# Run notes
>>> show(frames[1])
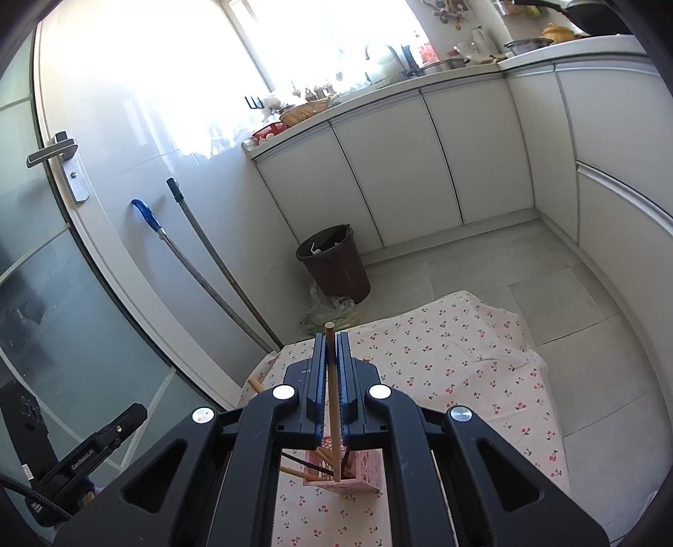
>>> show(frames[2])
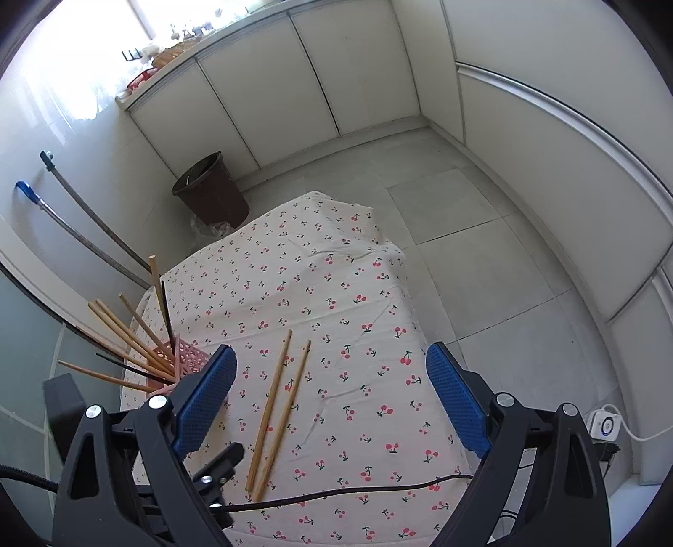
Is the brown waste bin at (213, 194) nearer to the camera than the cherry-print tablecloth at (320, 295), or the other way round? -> cherry-print tablecloth
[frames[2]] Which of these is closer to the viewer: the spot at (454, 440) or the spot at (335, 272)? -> spot at (454, 440)
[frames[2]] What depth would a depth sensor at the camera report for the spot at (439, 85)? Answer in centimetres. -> 68.1
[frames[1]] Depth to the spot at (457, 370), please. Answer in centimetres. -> 38.6
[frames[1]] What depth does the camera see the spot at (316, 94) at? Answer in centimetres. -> 133.6
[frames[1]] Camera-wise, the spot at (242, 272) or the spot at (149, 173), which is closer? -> spot at (149, 173)
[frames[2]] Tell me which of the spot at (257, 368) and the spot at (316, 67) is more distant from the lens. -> spot at (316, 67)
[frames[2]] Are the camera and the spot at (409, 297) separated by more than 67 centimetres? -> No
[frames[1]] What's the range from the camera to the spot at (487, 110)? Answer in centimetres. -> 75.1
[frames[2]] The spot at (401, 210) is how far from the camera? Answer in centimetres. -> 79.4
